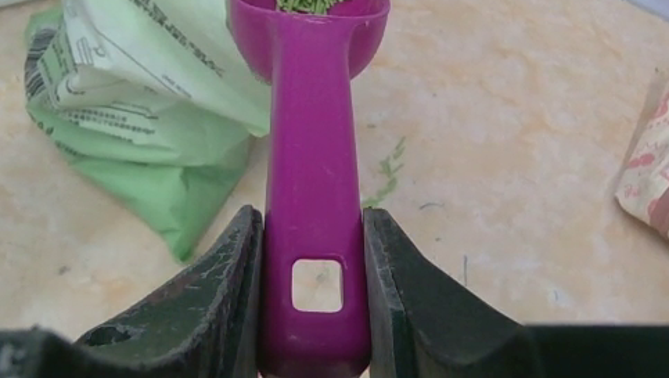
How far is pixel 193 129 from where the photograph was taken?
0.39 metres

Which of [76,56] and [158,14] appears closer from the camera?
[158,14]

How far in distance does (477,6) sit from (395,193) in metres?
0.23

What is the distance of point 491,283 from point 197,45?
0.26 metres

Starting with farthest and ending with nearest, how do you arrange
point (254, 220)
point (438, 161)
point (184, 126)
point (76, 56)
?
point (438, 161) > point (184, 126) > point (76, 56) > point (254, 220)

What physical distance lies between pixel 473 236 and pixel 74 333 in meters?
0.28

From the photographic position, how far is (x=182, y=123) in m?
0.39

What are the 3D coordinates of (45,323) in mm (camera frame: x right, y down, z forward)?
(-181, 83, 382)

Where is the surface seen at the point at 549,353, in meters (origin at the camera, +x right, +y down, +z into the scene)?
(0.013, 0.010, 0.037)

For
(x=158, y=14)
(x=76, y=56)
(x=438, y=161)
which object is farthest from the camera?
(x=438, y=161)

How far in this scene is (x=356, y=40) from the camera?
192 millimetres

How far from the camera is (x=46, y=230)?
41.1cm

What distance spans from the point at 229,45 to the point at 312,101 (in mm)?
152

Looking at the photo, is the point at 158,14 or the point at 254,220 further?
the point at 158,14

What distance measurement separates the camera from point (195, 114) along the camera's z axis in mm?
384

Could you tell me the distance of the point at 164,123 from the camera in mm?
384

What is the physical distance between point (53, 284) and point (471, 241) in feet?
0.95

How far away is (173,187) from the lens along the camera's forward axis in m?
0.40

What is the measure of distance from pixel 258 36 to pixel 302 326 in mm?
108

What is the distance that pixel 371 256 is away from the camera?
0.12 metres

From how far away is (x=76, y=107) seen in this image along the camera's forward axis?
1.190 feet

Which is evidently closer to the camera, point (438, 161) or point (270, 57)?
point (270, 57)

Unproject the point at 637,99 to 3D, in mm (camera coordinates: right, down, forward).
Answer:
(277, -82, 537)
